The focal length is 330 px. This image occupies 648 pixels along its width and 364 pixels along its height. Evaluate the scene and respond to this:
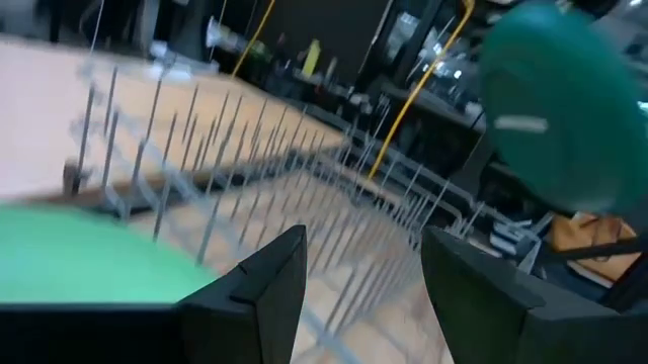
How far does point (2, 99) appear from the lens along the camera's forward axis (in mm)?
597

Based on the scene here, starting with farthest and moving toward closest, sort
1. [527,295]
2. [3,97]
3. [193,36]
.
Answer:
[193,36]
[3,97]
[527,295]

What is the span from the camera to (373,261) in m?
0.595

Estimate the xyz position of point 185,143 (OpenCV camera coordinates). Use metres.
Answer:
(-0.320, -0.096, 0.742)

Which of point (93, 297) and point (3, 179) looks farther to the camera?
point (3, 179)

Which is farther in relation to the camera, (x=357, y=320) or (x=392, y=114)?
(x=392, y=114)

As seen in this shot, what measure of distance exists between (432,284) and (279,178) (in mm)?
682

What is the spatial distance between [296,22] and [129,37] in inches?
84.67

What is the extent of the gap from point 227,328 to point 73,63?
1.199 m

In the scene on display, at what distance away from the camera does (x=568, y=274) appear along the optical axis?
57.34 inches

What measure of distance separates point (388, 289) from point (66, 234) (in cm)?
44.0

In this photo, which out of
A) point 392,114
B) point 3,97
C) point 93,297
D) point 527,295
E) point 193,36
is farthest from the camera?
point 193,36

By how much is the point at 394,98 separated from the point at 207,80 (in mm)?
816

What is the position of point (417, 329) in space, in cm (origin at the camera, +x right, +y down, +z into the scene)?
(13.2, 20.9, 47.3)

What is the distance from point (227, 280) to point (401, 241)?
68.0cm

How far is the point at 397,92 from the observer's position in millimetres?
1081

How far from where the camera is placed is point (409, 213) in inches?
31.45

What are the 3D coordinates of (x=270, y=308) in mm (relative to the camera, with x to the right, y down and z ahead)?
(-11, 25, 66)

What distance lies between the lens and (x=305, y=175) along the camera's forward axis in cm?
83.6

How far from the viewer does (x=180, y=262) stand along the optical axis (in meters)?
0.245

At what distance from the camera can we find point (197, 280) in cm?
23.7

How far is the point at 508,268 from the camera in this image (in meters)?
0.073

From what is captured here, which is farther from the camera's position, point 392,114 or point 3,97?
point 392,114
